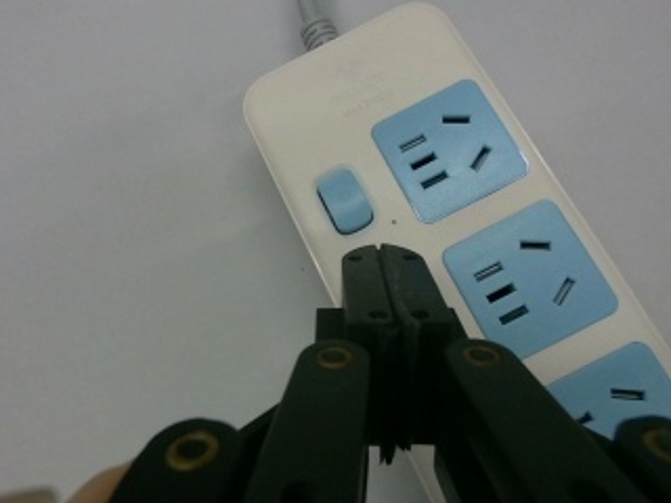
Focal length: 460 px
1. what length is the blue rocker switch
about 0.019 meters
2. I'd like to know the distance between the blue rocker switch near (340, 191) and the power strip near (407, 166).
about 0.020 meters
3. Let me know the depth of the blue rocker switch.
about 0.129 meters
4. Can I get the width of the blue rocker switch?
about 0.011 meters
